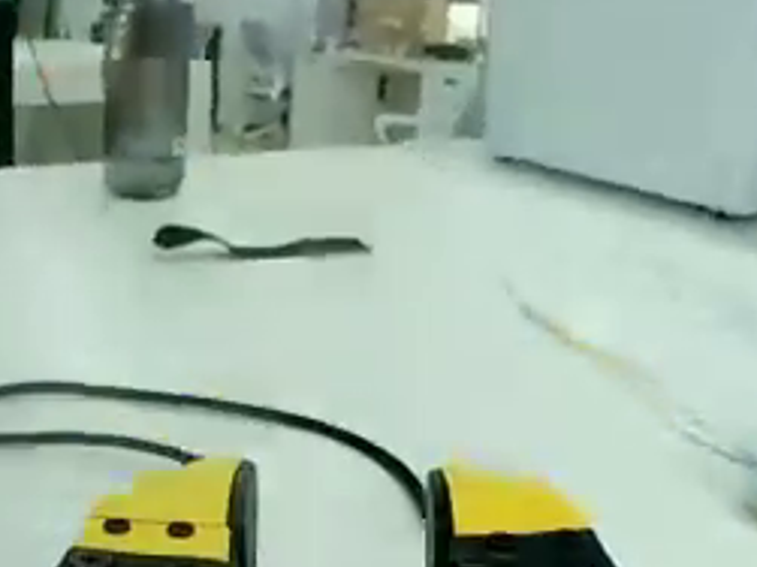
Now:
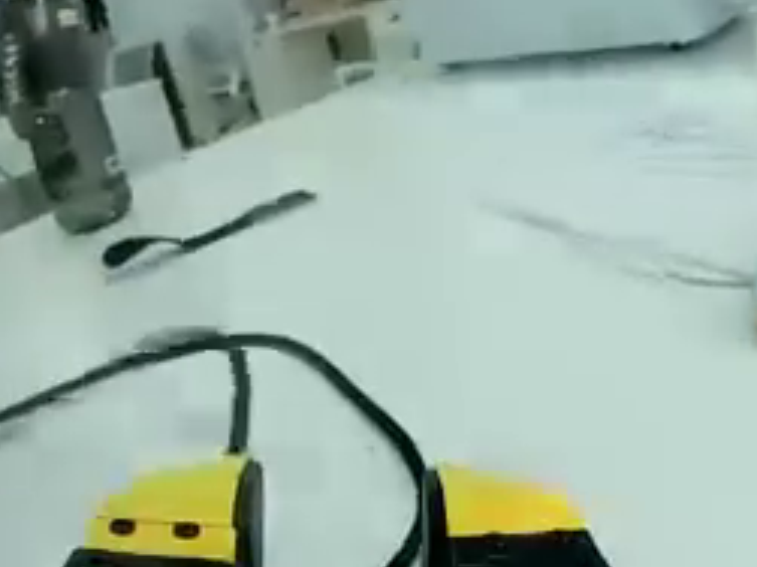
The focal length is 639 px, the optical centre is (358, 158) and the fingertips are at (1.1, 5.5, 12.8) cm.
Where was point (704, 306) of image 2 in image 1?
[705, 468]
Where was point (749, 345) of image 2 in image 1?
[738, 514]
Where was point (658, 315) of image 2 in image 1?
[661, 462]
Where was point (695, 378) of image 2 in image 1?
[690, 528]
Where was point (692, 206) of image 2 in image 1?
[715, 378]
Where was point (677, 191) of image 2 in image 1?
[704, 360]
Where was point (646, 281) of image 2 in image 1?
[660, 431]
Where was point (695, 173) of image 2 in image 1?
[721, 346]
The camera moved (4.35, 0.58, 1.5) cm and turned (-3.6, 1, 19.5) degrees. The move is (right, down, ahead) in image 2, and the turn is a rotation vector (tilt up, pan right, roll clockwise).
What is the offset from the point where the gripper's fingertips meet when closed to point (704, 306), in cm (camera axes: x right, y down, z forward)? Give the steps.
Match in image 1: (705, 468)
Lens distortion: too large to triangulate
Depth by eye ≈ 18.8 cm
Right of the camera ≈ 11.6 cm
Down from the camera ≈ 5.0 cm
From the fingertips = (right, down, depth) − fingertips = (11.6, 5.0, 18.8) − (1.1, 5.5, 12.8) = (10.5, -0.5, 6.0) cm
Would the fingertips close on that exact spot? no
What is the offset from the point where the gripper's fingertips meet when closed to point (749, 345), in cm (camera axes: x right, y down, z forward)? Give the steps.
Match in image 1: (738, 514)
Lens distortion: too large to triangulate
Depth by eye ≈ 16.1 cm
Right of the camera ≈ 11.8 cm
Down from the camera ≈ 5.7 cm
From the fingertips = (right, down, depth) − fingertips = (11.8, 5.7, 16.1) − (1.1, 5.5, 12.8) = (10.7, 0.2, 3.3) cm
Would the fingertips close on that exact spot? no
